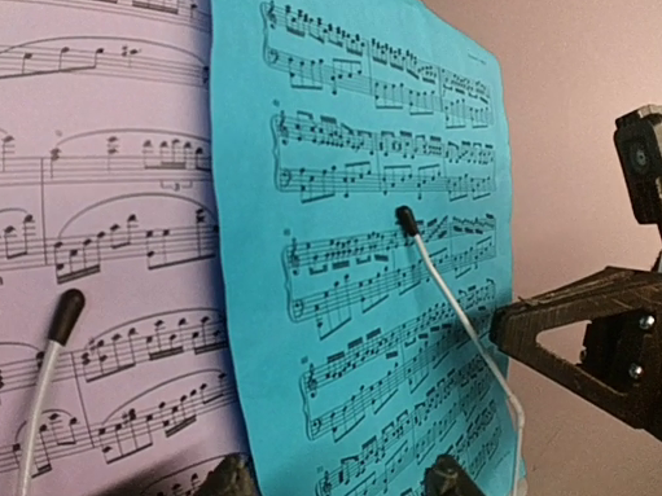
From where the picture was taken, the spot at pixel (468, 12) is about 55.3 cm away.
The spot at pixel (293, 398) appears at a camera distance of 12.6 cm.
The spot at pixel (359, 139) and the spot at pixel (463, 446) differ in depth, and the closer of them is the spot at pixel (359, 139).
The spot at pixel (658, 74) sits 41.1 cm from the camera.
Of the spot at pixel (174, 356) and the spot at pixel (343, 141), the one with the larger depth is the spot at pixel (343, 141).
